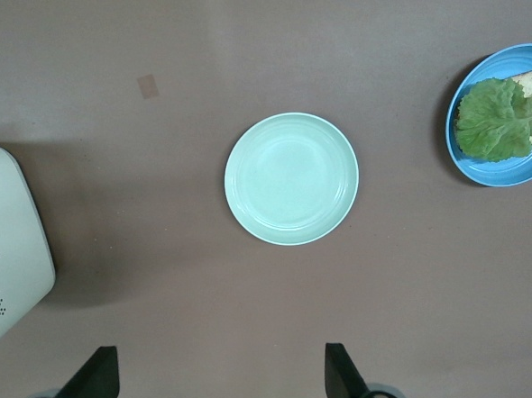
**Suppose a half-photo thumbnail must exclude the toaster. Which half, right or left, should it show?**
right

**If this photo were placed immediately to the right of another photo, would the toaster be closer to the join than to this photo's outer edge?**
yes

